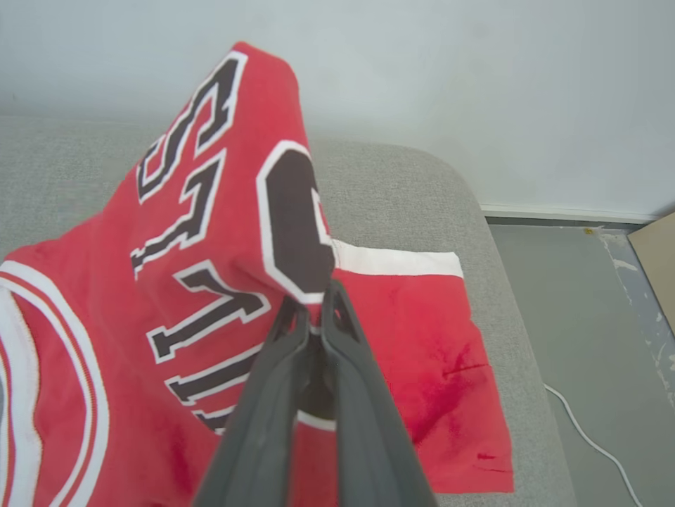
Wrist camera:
Measured from the camera, point (22, 283) is 0.182 m away.
The distance between the camera and point (159, 370) comes out to 0.128 m.
The range from the camera to point (182, 36) is 0.349 m.
